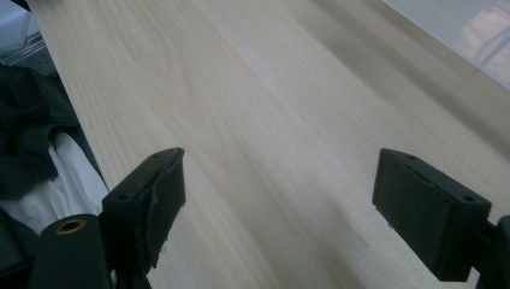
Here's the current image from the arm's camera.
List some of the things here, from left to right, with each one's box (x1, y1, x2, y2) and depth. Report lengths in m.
1. white cloth: [0, 132, 108, 235], 0.224 m
2. dark green cloth: [0, 66, 79, 199], 0.262 m
3. white plastic container: [382, 0, 510, 89], 0.164 m

